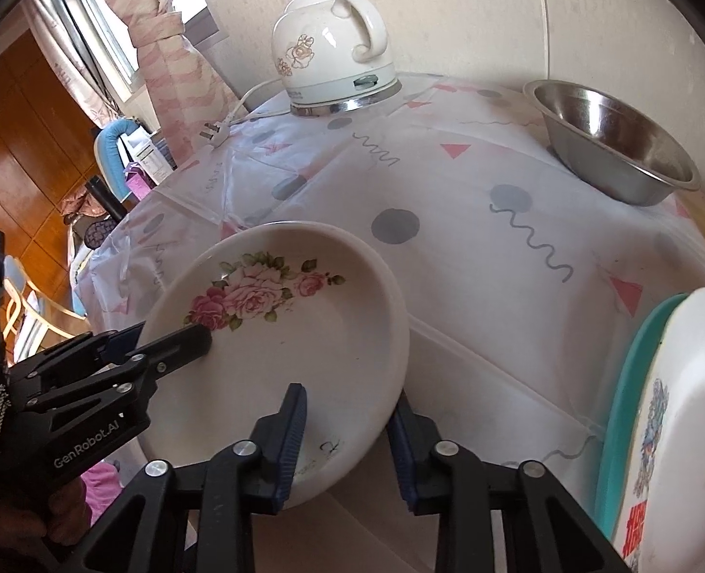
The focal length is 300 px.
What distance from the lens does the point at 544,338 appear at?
11.9 cm

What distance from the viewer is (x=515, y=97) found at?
272 mm

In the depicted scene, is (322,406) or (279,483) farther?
(322,406)

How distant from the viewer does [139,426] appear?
82mm

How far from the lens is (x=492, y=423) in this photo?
0.341 ft

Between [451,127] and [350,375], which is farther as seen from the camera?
[451,127]

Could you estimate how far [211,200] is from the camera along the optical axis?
261mm

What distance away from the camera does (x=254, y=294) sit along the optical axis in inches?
6.52

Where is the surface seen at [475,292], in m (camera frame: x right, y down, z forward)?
(0.062, 0.002, 0.141)

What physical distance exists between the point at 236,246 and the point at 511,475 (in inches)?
6.87

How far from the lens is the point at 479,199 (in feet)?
0.584

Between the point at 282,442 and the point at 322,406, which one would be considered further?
the point at 322,406

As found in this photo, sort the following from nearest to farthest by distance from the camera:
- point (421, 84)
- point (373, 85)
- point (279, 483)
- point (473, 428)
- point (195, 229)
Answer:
point (279, 483) → point (473, 428) → point (195, 229) → point (373, 85) → point (421, 84)

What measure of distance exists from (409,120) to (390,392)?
26.5cm

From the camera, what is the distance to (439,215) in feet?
0.581

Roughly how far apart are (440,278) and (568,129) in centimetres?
14.4

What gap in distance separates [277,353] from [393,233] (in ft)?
0.313

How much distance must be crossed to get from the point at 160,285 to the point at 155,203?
0.581 ft

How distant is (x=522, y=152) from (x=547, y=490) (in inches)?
9.48

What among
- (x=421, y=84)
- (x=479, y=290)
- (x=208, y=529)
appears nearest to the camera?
(x=208, y=529)

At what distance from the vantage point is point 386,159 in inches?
8.89

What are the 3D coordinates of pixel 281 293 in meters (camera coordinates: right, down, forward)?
(-0.039, 0.004, 0.161)

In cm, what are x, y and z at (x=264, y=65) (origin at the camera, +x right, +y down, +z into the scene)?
(-17.9, -47.4, 48.6)
